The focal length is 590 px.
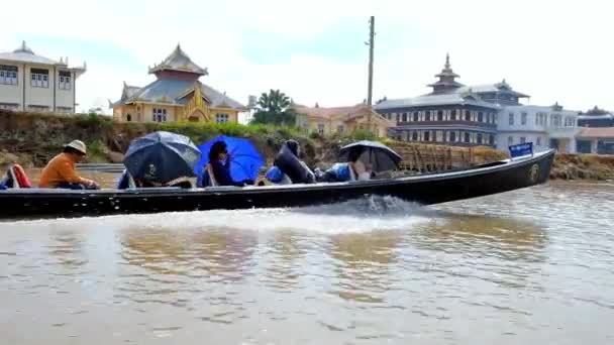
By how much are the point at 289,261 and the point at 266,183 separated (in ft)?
20.1

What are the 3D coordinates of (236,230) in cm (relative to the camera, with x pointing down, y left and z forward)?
(87, 105, 880)

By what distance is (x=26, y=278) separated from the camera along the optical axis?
5559mm

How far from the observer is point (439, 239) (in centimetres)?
888

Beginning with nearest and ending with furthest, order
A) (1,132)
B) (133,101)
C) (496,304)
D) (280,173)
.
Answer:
(496,304) < (280,173) < (1,132) < (133,101)

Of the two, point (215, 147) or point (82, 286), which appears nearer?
point (82, 286)

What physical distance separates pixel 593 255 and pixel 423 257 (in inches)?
102

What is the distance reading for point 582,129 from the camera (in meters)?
57.6

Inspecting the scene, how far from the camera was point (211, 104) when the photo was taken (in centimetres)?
4103

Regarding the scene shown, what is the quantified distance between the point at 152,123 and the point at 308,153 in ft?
27.7

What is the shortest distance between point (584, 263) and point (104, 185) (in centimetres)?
1464

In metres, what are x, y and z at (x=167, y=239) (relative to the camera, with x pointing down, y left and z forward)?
(0.90, 1.88, 7.90)

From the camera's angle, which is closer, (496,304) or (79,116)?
(496,304)

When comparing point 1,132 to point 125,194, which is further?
point 1,132

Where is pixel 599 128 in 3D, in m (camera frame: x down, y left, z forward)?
(-4.35, -28.97, 58.19)

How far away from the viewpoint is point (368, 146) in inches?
457

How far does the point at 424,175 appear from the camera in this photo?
468 inches

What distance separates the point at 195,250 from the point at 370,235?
9.28 feet

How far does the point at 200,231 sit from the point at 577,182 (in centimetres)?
3161

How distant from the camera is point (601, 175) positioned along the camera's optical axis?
3878cm

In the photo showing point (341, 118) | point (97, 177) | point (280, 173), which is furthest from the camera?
point (341, 118)

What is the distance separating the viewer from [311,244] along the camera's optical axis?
26.0 ft

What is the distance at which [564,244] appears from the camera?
29.5ft
